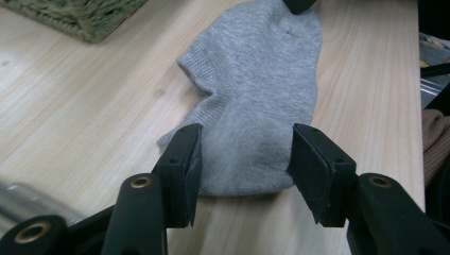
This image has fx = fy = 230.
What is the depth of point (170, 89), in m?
0.131
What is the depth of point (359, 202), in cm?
6.3
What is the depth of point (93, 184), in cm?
10.1
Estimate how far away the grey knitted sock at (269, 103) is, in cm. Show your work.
Actual span: about 6.3 cm
Endpoints: (193, 85), (311, 114)
Span in pixels = sqrt((311 - 193)^2 + (114 - 85)^2) = 122 px
Distance = focal length * actual span / span in pixels = 230 * 6.3 / 122 = 11.9 cm
